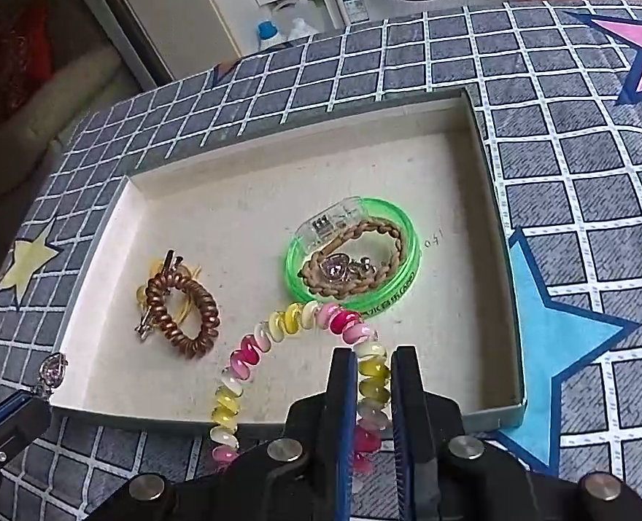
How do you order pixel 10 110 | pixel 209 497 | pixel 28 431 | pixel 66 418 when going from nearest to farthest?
pixel 209 497 → pixel 28 431 → pixel 66 418 → pixel 10 110

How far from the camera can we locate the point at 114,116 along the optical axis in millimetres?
548

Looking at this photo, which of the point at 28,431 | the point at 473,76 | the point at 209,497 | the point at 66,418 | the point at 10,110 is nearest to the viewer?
the point at 209,497

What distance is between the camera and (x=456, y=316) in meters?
0.218

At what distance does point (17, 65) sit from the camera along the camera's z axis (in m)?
1.292

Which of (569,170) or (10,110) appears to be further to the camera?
(10,110)

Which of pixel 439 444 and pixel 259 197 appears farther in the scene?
pixel 259 197

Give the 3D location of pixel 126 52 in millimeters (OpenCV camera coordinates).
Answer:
(-638, -654, 1230)

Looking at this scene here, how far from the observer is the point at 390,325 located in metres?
0.229

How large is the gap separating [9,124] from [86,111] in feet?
0.830

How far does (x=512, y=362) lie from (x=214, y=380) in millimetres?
163

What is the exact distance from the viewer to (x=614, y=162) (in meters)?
0.233

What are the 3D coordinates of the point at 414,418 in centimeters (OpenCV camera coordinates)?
(1.8, 3.1, 8.3)

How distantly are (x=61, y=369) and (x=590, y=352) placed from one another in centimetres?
26.3

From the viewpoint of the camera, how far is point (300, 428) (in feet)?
0.287

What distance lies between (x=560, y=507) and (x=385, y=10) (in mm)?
1492

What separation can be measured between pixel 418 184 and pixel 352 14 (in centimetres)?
131.8

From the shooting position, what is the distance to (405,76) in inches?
14.11

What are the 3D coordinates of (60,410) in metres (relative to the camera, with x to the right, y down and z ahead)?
(-0.171, 0.096, 0.243)

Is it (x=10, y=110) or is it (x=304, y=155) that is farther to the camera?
(x=10, y=110)

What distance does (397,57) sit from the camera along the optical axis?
1.251ft

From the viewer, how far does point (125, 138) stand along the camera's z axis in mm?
493
